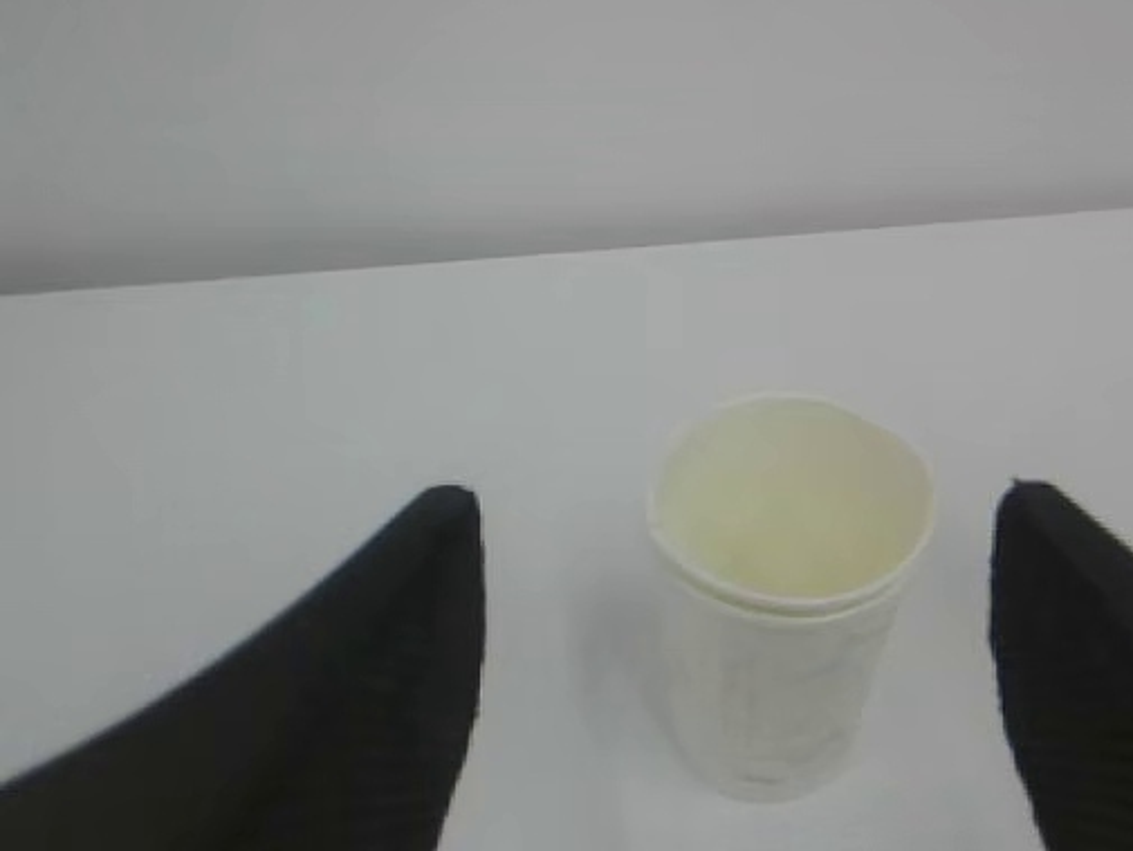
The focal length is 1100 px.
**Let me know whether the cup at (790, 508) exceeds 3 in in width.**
No

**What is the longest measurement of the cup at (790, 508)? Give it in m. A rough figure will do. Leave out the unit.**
0.10

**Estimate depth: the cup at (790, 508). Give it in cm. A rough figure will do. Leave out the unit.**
30

